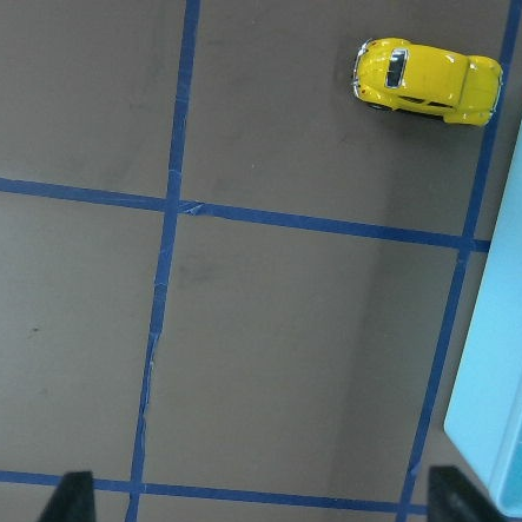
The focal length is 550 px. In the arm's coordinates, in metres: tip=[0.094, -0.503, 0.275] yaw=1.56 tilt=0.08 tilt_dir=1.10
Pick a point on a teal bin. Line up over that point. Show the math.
Teal bin: at (519, 411)
Going straight down, the gripper lands at: (206, 304)
Gap right in the picture ~ 0.204 m
Gap up in the picture ~ -0.065 m
Picture right, in the arm's axes = (cos(yaw), sin(yaw)) = (cos(1.56), sin(1.56)) = (0.011, 1.000)
Picture up, in the arm's axes = (-sin(yaw), cos(yaw)) = (-1.000, 0.011)
Move = gap right * picture right + gap up * picture up = 0.204 * (0.011, 1.000) + (-0.065) * (-1.000, 0.011) = (0.067, 0.203) m
New position = tip + move = (0.094, -0.503) + (0.067, 0.203) = (0.161, -0.300) m
Distance to move = sqrt(0.067**2 + 0.203**2) = 0.214 m
Lined up before the move (within 0.02 m)? 0.214 >= 0.02, so no
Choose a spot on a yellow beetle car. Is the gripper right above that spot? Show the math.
Yellow beetle car: at (398, 73)
Going straight down, the gripper lands at: (206, 304)
Gap right in the picture ~ 0.135 m
Gap up in the picture ~ 0.164 m
Picture right, in the arm's axes = (cos(yaw), sin(yaw)) = (cos(1.56), sin(1.56)) = (0.011, 1.000)
Picture up, in the arm's axes = (-sin(yaw), cos(yaw)) = (-1.000, 0.011)
Move = gap right * picture right + gap up * picture up = 0.135 * (0.011, 1.000) + 0.164 * (-1.000, 0.011) = (-0.163, 0.137) m
New position = tip + move = (0.094, -0.503) + (-0.163, 0.137) = (-0.069, -0.366) m
Distance to move = sqrt((-0.163)**2 + 0.137**2) = 0.213 m
Lined up (within 0.02 m)? 0.213 >= 0.02, so no
